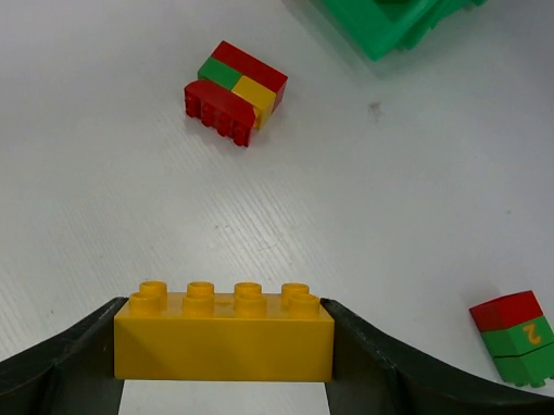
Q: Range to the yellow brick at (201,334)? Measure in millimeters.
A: Approximately 123 millimeters.
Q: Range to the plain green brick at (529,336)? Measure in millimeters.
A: Approximately 295 millimeters.
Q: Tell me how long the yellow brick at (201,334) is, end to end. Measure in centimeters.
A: Approximately 6.3 centimeters.
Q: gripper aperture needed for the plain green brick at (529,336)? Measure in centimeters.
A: Approximately 2.0 centimeters.
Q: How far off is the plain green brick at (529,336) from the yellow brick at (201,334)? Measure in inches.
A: Approximately 11.1 inches.
